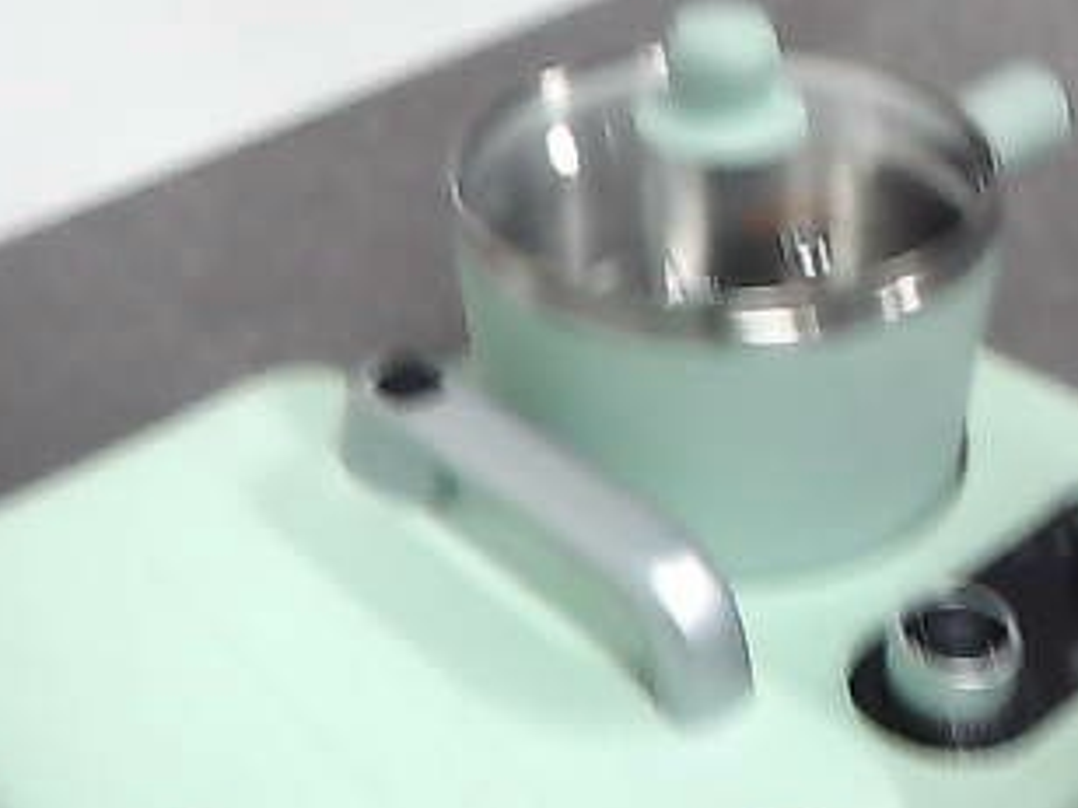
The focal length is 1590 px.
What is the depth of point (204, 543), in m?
0.44
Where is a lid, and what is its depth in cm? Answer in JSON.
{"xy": [722, 187], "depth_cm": 44.5}
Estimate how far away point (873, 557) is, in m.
0.46
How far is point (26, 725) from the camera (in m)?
0.39
